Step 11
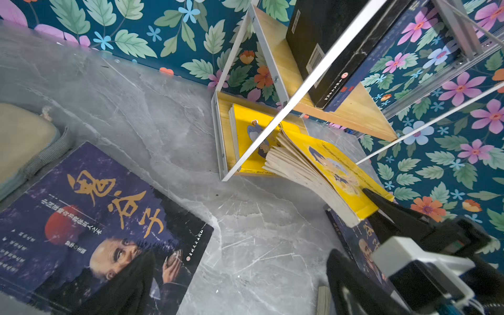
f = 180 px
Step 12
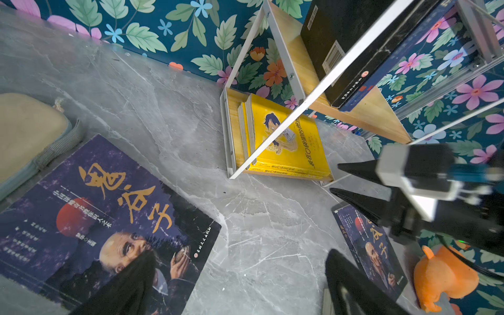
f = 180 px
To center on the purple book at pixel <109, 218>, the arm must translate left.
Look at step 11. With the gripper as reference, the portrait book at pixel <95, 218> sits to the left.
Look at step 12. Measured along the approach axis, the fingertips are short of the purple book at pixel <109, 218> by 0.102 meters.
